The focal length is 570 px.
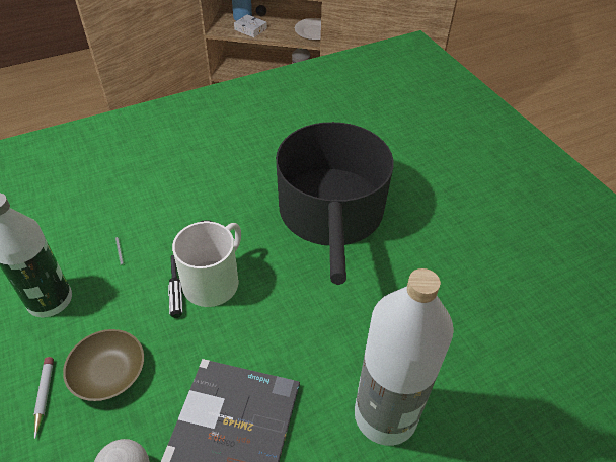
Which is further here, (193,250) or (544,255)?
(544,255)

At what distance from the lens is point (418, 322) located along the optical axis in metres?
0.571

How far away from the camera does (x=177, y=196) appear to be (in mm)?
1058

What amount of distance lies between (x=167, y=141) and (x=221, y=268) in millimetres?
428

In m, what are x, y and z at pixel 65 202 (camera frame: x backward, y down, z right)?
(-1.042, -0.053, -0.446)

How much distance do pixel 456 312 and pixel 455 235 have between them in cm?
16.2

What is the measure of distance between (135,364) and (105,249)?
0.239 metres

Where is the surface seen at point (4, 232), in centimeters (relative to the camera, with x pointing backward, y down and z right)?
(-75.2, 0.2, -40.2)

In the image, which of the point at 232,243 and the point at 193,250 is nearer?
the point at 232,243

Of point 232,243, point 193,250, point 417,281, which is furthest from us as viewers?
point 193,250

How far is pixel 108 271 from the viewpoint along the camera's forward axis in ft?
3.091

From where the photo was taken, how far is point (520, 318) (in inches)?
35.30

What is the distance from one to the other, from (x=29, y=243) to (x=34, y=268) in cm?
4.7

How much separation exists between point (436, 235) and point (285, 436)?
44.4cm

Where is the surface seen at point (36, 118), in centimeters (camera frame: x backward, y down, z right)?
(-249.2, -49.8, -119.3)

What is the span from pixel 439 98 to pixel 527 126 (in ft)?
0.648

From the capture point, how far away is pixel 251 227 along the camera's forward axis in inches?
39.78

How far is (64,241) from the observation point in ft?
3.219

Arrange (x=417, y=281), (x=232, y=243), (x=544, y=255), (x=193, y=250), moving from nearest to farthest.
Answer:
(x=417, y=281)
(x=232, y=243)
(x=193, y=250)
(x=544, y=255)

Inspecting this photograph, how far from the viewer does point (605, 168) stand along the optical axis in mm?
2343

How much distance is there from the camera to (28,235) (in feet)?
2.536

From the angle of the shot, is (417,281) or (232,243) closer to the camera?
(417,281)

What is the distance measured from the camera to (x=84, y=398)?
2.527ft
